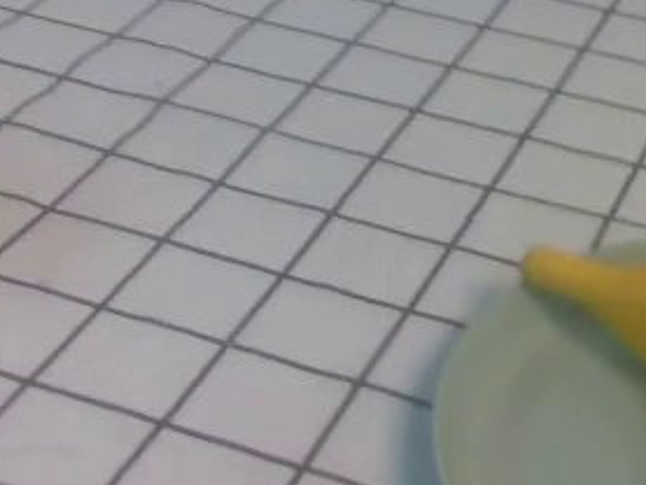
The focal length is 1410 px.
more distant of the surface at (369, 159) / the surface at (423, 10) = The surface at (423, 10).
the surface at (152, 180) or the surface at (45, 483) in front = The surface at (45, 483).
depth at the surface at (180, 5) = 70.1 centimetres.
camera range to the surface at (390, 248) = 53.5 centimetres.
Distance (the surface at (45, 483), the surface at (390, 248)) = 15.8 centimetres.
